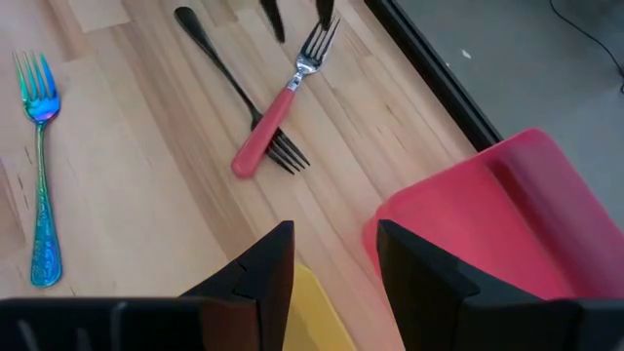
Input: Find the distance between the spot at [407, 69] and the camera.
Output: 35.6 cm
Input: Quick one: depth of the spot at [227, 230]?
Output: 24.9 cm
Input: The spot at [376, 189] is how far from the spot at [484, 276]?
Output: 22.7 cm
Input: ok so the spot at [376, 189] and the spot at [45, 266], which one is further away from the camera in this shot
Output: the spot at [376, 189]
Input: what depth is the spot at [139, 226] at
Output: 23.5 cm
